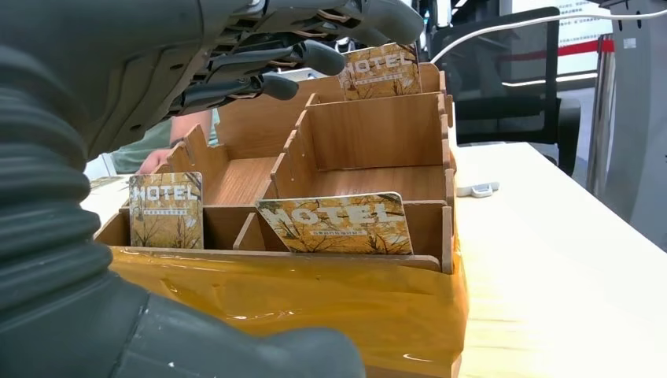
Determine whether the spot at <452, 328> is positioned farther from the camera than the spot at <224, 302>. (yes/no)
No

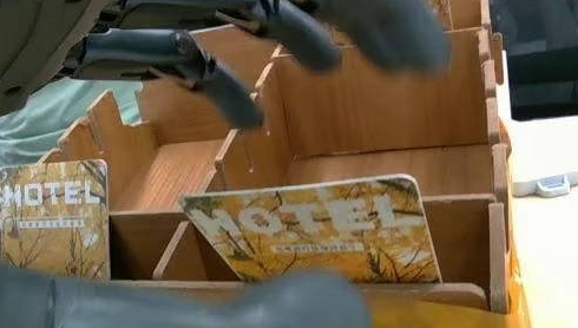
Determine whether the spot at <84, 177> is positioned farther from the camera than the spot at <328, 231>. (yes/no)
Yes

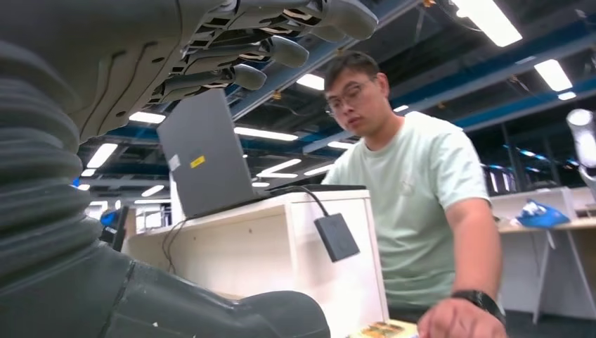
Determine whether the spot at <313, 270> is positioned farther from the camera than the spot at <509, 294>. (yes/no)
No

